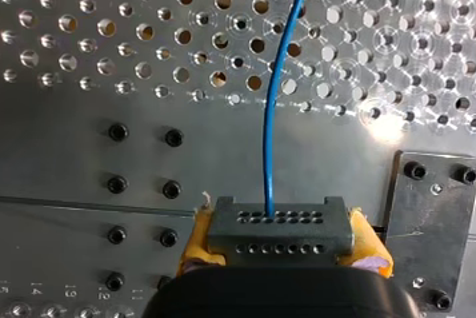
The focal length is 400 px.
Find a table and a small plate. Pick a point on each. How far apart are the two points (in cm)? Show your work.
Table: pixel (70, 151), depth: about 22.6 cm
Small plate: pixel (432, 218), depth: about 24.1 cm
Offset in the image plane: about 21.3 cm
Depth offset = 24.1 - 22.6 = 1.5 cm
Straight-line distance = sqrt(offset in the image plane^2 + depth offset^2) = sqrt(21.3^2 + 1.5^2) = 21.4 cm
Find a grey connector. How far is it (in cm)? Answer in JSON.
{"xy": [279, 221], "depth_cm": 11.7}
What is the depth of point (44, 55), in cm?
21.4
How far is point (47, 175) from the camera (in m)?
0.228
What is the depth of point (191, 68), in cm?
22.0
